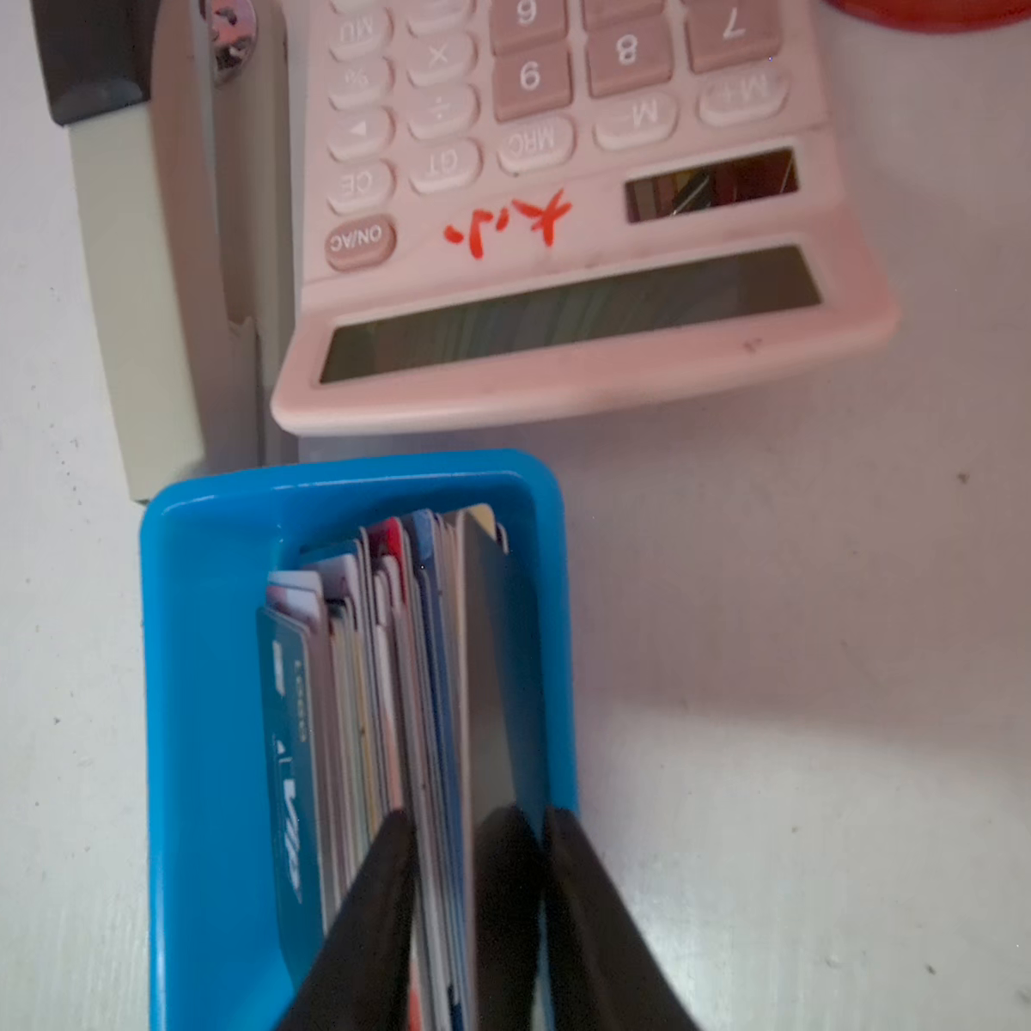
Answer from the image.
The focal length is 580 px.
How many meters is the calculator button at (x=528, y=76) from the camera along each axis? The axes are x forward, y right, z up; give signed x, y, z.
(0.130, 0.014, 0.092)
Where is the pale pink calculator located with respect to the camera? Answer as x, y, z in meters, with axes x forward, y right, z up.
(0.120, 0.024, 0.054)
